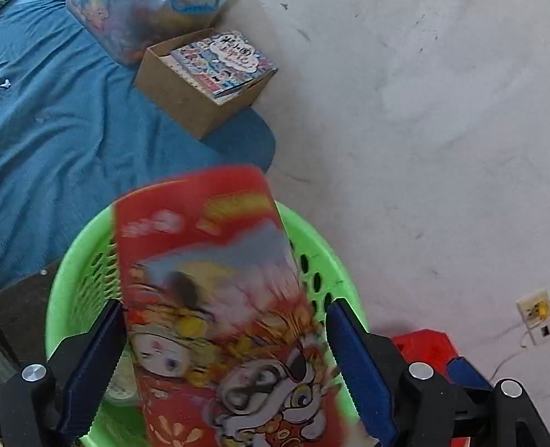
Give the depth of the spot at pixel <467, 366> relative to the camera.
18.7 cm, roughly.

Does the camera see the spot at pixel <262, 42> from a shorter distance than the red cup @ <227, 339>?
No

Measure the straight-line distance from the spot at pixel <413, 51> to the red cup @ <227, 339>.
Best guess: 72.2 cm.

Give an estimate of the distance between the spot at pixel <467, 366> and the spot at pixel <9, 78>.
I get 83.9 cm.

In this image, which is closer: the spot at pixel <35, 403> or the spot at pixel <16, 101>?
The spot at pixel <35, 403> is closest.

